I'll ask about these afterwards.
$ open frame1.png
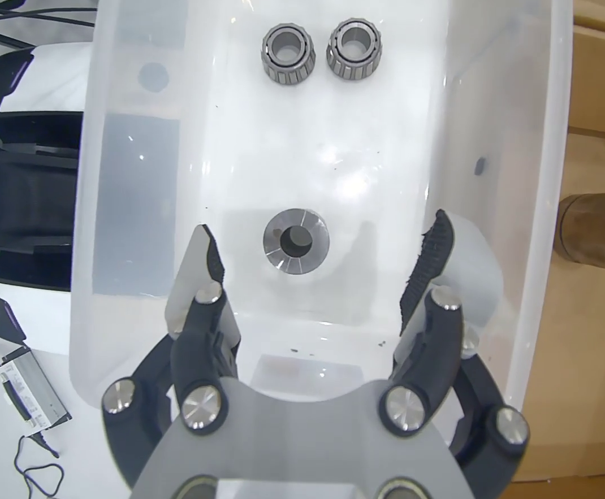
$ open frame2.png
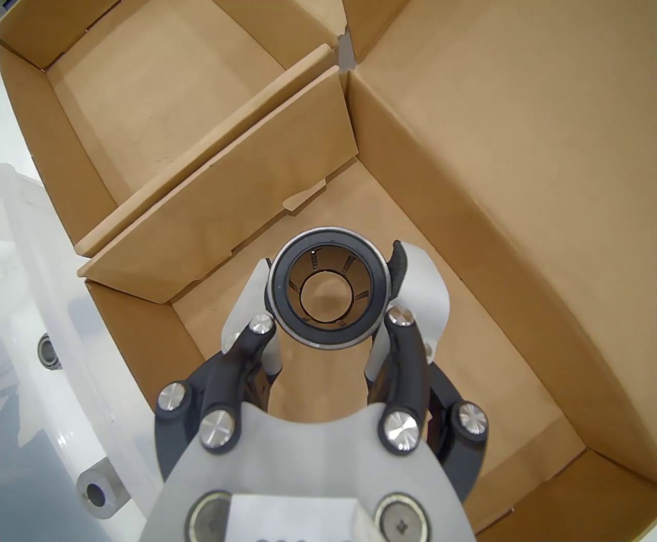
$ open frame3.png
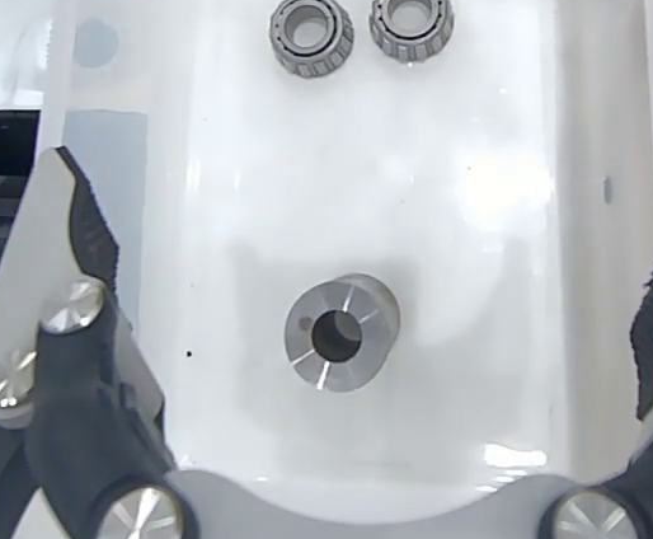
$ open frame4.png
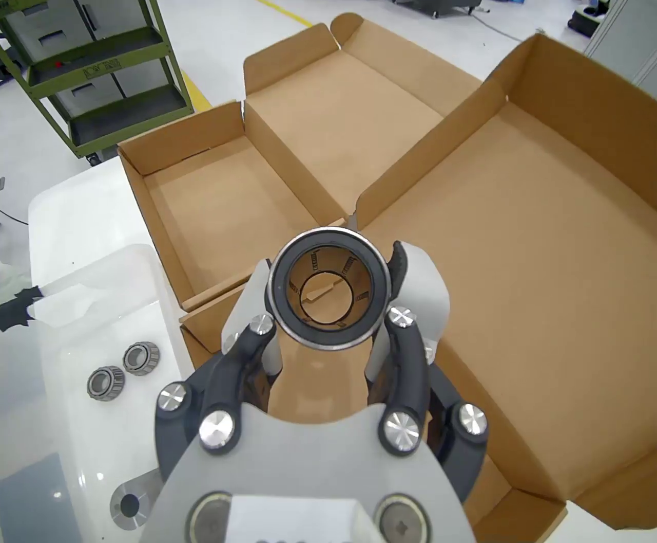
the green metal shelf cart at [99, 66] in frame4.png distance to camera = 39.1 inches
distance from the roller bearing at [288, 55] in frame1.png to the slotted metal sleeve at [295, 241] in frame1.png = 5.3 inches
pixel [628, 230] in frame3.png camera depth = 7.6 inches
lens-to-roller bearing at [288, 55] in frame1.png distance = 7.0 inches
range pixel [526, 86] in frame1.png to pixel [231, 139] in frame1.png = 7.1 inches
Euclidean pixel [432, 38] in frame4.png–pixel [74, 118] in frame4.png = 116.4 inches
